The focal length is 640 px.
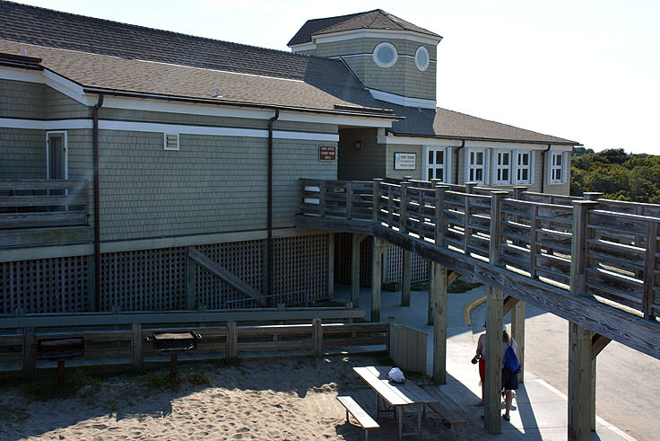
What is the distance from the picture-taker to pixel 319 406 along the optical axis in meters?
10.5

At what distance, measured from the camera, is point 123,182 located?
13531 mm

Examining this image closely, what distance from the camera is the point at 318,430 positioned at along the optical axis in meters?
9.57

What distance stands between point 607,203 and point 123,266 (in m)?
9.81

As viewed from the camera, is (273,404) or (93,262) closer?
(273,404)

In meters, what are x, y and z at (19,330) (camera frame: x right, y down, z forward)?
(-5.53, 1.95, 11.34)

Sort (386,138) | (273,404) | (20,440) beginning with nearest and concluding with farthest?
1. (20,440)
2. (273,404)
3. (386,138)

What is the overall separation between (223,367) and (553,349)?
8013 mm

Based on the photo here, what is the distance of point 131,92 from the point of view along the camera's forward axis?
13109mm

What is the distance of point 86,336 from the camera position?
1077cm

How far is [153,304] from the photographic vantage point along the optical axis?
47.2ft

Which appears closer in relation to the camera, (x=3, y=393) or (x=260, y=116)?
(x=3, y=393)

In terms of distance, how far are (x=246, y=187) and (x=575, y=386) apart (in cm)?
989

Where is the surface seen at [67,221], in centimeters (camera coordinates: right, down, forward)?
(-530, 2, 1286)

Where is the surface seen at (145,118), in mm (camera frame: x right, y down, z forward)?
(-3971, -2203, 13727)

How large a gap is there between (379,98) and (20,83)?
13.9 m

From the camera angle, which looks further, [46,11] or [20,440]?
[46,11]

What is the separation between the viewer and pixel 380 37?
24172 millimetres

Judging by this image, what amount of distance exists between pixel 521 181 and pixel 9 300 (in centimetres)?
1893

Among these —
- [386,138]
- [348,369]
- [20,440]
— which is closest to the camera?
[20,440]

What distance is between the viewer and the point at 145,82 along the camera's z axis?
47.6ft

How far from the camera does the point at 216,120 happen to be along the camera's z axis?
1500 cm

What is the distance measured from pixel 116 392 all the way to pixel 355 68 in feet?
56.8
